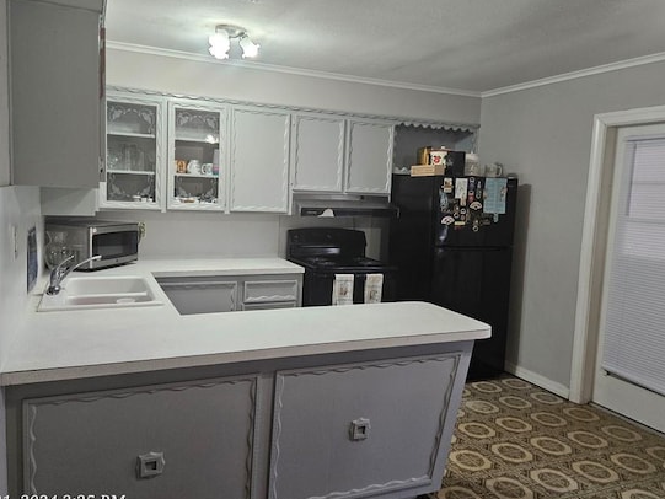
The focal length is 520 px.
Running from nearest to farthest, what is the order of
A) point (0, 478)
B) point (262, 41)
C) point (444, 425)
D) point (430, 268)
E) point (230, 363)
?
point (0, 478), point (230, 363), point (444, 425), point (262, 41), point (430, 268)

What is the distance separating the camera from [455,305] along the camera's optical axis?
4150 mm

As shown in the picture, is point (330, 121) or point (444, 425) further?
point (330, 121)

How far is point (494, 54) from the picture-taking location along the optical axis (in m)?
3.47

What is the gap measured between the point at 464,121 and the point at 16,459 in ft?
14.0

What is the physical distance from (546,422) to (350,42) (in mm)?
2821

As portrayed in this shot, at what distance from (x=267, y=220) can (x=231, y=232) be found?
1.05ft

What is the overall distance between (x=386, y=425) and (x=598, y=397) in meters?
2.40

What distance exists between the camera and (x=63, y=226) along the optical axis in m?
3.30

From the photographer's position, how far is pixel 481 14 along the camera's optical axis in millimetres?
2688

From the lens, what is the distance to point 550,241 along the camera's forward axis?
13.7 feet

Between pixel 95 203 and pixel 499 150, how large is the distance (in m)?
3.40

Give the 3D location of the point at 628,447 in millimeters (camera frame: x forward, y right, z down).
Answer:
(3273, 1820, 1222)

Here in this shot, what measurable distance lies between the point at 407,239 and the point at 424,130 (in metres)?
1.14

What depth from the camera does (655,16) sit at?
268cm

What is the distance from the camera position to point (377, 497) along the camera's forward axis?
2.38 m

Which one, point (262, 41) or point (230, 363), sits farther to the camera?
point (262, 41)

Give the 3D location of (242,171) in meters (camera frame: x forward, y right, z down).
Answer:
(4.03, -0.70, -0.61)

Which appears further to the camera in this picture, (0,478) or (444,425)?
(444,425)

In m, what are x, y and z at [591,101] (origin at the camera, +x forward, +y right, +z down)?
(3.81, 1.86, -1.06)

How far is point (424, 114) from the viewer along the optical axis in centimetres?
462

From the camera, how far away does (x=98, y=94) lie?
1812mm

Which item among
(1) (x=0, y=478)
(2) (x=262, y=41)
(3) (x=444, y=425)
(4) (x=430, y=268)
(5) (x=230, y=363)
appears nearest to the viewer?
(1) (x=0, y=478)
